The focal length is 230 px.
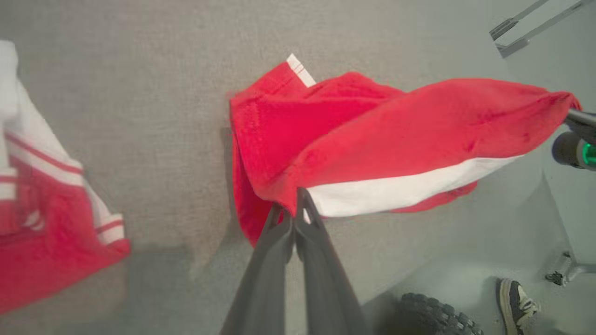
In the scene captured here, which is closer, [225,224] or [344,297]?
[344,297]

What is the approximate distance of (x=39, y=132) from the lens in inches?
5.29

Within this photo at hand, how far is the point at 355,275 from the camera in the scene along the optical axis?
0.23 metres

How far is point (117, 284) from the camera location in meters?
0.14

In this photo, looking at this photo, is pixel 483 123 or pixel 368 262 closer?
pixel 483 123

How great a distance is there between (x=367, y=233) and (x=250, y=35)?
23.5 centimetres

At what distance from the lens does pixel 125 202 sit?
15.2 centimetres

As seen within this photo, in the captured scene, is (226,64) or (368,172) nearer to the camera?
(368,172)

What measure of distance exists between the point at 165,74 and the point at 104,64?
0.04 metres

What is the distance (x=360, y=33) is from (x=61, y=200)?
0.34m

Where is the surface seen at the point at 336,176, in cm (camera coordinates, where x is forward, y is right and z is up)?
(14.4, 2.6, -0.9)

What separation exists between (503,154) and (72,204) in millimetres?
304

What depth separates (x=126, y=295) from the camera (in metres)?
0.14

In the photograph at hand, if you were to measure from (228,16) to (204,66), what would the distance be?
2.65 inches

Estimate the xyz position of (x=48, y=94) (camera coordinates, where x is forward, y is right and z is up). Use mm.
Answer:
(146, -167, 46)

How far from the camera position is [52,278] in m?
0.12

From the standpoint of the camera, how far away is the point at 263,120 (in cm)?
18.9

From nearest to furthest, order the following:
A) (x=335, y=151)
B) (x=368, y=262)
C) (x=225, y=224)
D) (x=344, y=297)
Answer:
(x=344, y=297)
(x=335, y=151)
(x=225, y=224)
(x=368, y=262)

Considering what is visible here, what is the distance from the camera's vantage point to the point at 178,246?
161 mm

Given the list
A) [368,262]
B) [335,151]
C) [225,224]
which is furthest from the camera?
[368,262]

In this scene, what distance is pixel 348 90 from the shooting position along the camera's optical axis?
21.8 cm

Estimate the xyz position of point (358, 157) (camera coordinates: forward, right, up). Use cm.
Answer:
(14.9, 4.1, 0.3)
